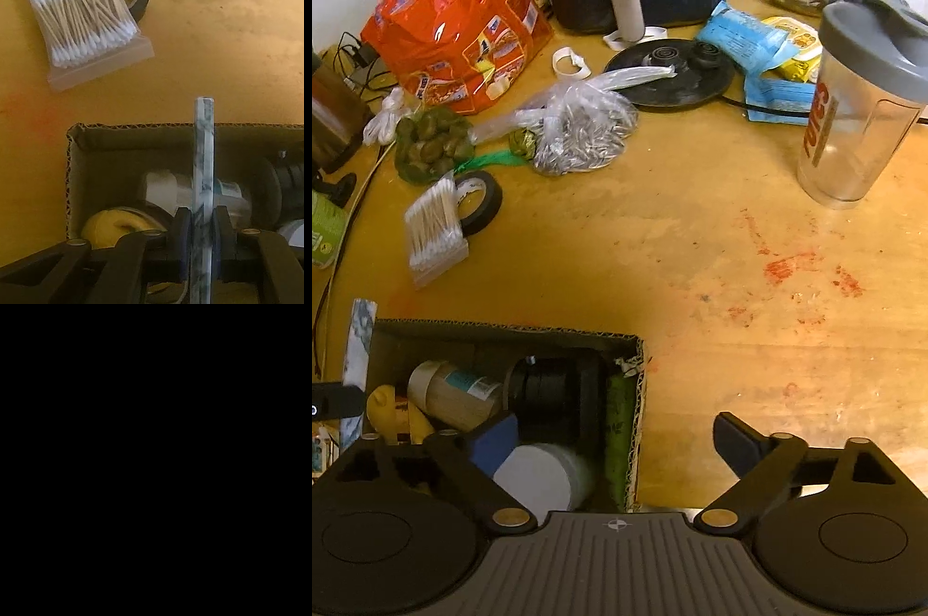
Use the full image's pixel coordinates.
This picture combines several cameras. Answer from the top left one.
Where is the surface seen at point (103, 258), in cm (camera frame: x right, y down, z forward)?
(-1.4, 3.0, 9.4)

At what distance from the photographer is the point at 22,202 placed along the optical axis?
27.2 centimetres

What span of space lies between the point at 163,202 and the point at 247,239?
13.5cm

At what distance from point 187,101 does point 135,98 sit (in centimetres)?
4.7

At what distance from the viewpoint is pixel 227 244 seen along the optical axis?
3.84 inches

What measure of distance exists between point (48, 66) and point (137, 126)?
0.131m

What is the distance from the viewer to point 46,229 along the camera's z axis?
271 millimetres

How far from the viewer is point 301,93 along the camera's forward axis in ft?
1.093

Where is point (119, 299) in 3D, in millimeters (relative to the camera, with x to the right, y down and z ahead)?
(-8, 31, 68)

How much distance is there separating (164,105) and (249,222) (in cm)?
12.7

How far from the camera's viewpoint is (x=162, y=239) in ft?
0.324

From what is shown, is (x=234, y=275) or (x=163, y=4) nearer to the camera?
(x=234, y=275)

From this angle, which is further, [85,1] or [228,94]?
[228,94]

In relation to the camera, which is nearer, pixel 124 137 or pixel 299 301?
pixel 299 301

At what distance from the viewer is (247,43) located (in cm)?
33.3

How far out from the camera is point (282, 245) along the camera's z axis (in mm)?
89

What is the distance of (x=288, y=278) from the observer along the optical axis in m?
0.072
